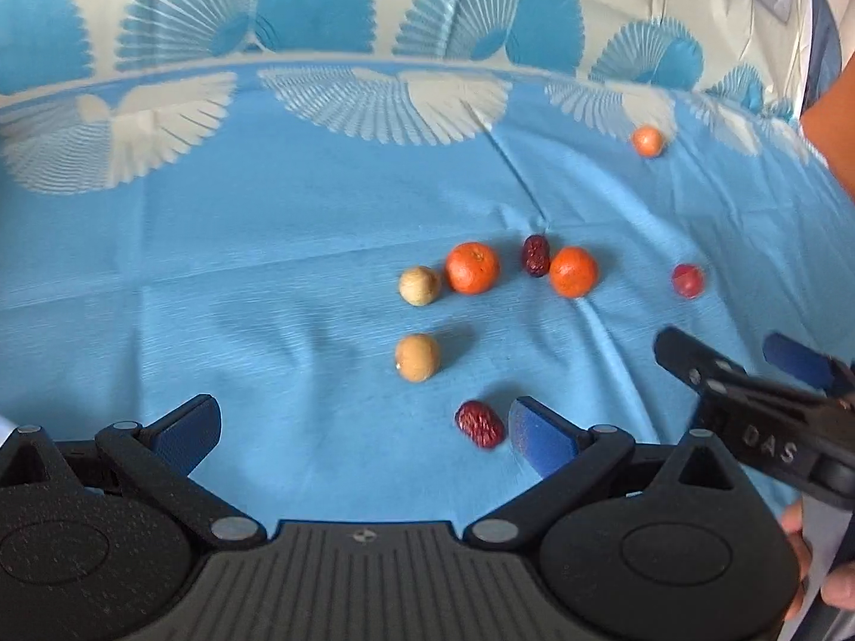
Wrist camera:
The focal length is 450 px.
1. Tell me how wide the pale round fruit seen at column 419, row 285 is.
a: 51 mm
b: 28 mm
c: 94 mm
b
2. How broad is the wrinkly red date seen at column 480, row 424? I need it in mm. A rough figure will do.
21 mm.
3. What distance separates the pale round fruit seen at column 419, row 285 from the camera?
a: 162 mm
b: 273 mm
b
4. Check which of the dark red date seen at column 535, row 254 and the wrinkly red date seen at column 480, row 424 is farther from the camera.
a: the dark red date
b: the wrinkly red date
a
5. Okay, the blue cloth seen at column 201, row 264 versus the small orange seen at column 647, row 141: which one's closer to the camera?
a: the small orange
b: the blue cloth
b
